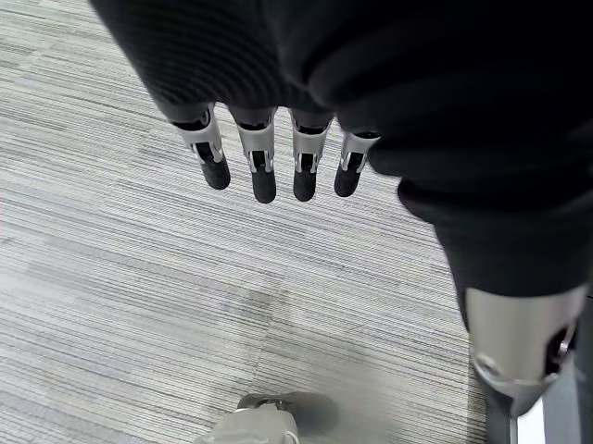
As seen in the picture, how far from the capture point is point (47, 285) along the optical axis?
0.539 m

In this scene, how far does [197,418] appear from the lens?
18.57 inches

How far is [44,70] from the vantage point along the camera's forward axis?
753mm

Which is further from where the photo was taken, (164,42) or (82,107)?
(82,107)

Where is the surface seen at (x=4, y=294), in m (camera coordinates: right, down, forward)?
(-0.549, 0.103, 0.529)

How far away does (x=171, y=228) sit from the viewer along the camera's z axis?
597 mm

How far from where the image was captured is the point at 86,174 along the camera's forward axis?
0.636m

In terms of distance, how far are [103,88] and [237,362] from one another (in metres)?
0.750

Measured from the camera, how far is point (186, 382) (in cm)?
49.0

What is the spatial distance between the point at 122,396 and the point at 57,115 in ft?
2.184

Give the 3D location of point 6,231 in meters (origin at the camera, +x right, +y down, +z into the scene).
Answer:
(-0.593, -0.014, 0.576)

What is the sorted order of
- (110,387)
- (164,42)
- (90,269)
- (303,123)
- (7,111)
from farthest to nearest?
(7,111)
(90,269)
(110,387)
(303,123)
(164,42)

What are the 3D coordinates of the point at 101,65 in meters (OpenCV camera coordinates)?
(-0.532, -0.460, 0.767)

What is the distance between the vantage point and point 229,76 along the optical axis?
0.240 feet

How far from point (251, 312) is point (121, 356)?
229 millimetres

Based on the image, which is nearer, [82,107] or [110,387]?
[110,387]

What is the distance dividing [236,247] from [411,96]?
55.8cm

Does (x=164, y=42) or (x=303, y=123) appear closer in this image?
(x=164, y=42)

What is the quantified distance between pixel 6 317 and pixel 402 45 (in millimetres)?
739

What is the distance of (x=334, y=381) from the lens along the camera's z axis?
500mm

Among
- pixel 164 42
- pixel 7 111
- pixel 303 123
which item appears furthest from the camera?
pixel 7 111

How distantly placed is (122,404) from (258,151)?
527 mm

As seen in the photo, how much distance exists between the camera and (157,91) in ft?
0.274
